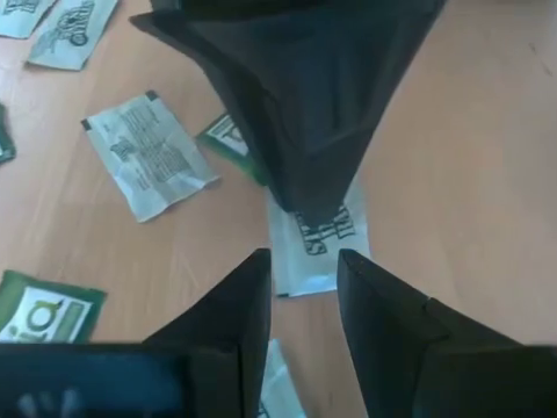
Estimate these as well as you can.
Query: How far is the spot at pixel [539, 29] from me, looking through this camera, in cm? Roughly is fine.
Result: 18 centimeters
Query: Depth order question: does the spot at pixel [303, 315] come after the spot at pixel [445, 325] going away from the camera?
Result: yep
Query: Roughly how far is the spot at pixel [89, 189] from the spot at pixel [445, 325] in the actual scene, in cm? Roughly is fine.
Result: 13 centimeters
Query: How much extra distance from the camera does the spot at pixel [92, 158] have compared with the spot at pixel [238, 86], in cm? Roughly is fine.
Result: 6 centimeters
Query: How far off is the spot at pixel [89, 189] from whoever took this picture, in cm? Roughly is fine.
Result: 15 centimeters
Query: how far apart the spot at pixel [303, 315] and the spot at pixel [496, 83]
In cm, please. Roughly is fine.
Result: 13 centimeters
